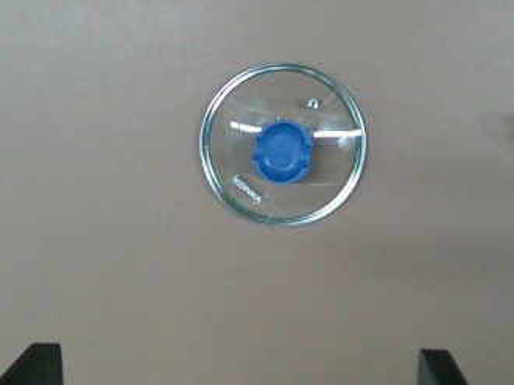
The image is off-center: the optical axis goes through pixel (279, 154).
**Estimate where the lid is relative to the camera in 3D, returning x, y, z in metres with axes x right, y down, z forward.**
[0.004, -0.007, 0.579]

